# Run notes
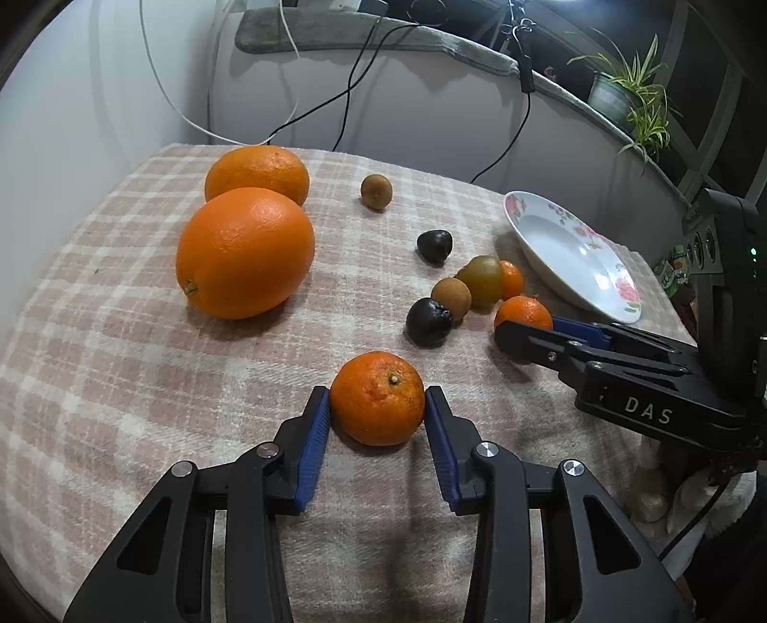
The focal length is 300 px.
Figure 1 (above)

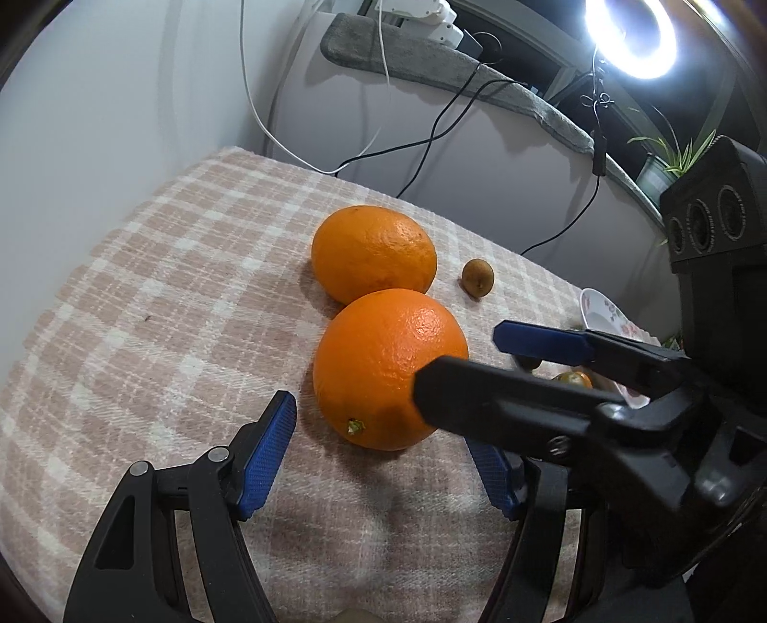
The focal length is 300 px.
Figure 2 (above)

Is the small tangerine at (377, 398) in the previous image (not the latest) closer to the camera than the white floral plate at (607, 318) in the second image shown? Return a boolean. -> True
